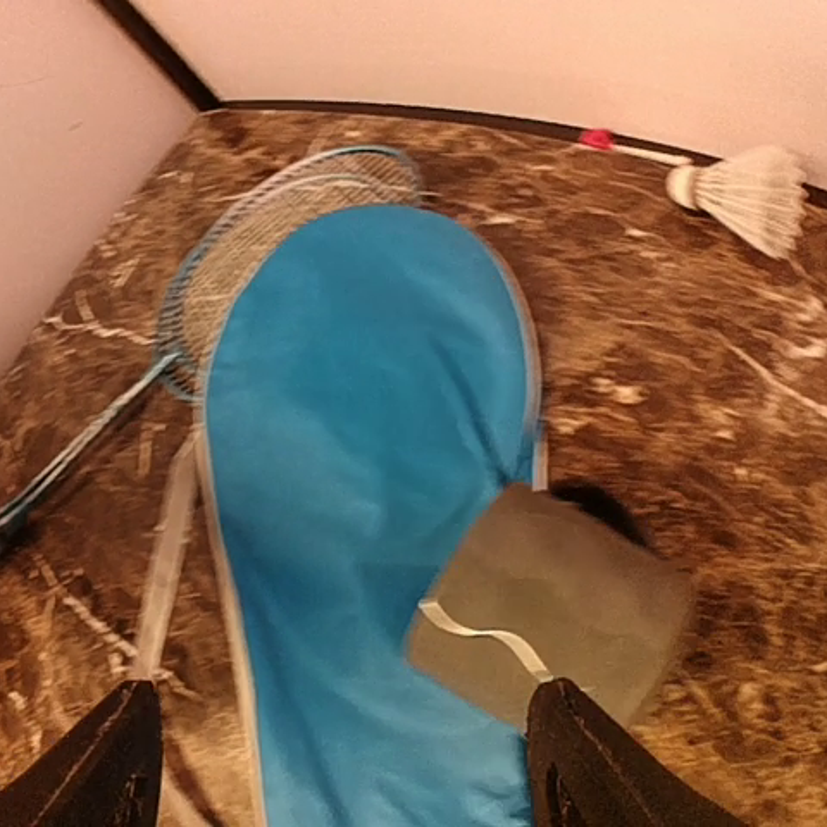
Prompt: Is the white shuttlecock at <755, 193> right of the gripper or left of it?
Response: Right.

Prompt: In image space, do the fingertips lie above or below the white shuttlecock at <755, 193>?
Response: Below.

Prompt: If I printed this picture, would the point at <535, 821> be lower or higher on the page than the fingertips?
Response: Lower.

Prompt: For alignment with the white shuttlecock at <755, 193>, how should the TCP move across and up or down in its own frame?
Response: Right by 21.3 centimetres; up by 8.7 centimetres.

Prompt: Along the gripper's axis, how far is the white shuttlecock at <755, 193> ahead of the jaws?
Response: ~20.5 centimetres.

